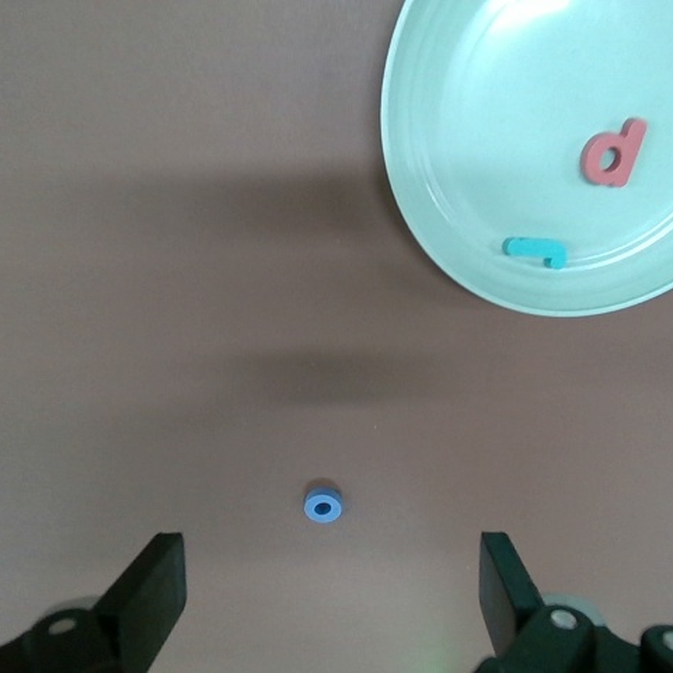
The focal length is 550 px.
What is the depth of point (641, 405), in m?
0.340
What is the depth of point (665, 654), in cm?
9.5
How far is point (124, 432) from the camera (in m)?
0.333
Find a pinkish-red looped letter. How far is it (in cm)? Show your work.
Position in the image: (614, 153)
Opposite edges: (588, 141), (636, 157)
Size in the image = √((636 - 588)² + (157 - 141)²) = 51 px
True size ≈ 2.6 cm
Depth = focal length × true size / size in the image = 550 × 2.6 / 51 = 28.0 cm
